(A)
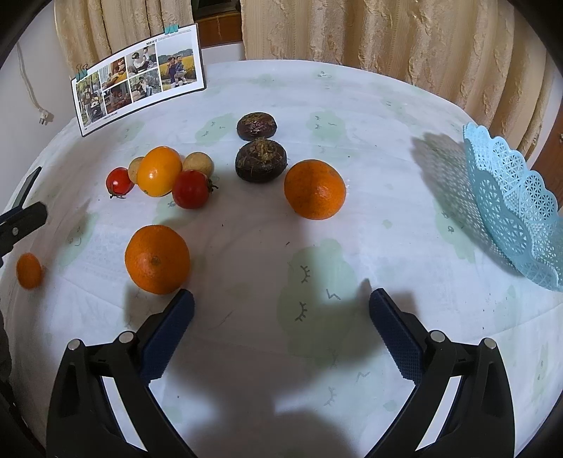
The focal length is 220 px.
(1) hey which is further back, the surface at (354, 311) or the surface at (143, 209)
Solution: the surface at (143, 209)
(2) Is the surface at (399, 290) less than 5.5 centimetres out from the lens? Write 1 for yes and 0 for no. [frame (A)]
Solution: 0
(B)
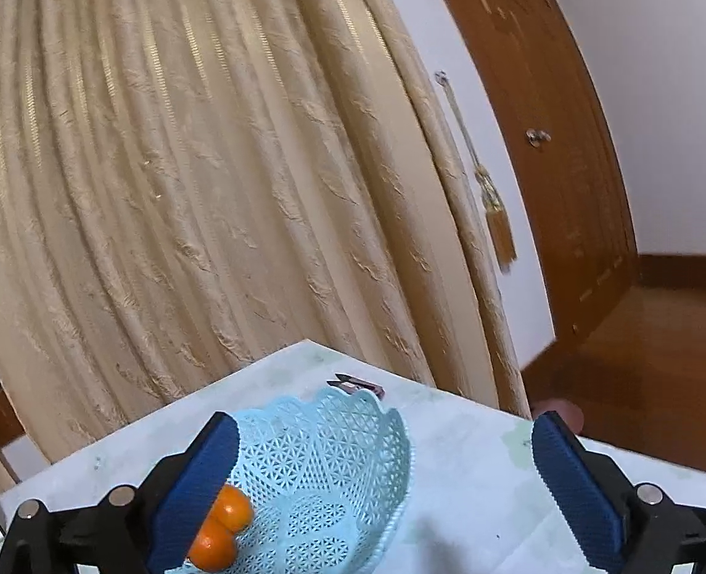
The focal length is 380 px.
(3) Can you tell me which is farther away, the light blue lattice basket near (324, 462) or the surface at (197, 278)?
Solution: the surface at (197, 278)
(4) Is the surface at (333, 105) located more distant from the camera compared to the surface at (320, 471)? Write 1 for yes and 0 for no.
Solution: 1
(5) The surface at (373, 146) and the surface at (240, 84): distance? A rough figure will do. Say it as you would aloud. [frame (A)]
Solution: twenty-six centimetres
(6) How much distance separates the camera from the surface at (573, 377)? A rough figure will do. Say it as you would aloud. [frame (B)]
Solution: one hundred thirty-five centimetres
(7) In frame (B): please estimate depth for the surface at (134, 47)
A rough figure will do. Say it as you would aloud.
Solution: fifty-eight centimetres
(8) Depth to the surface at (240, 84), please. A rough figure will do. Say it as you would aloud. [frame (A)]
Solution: thirty-one centimetres
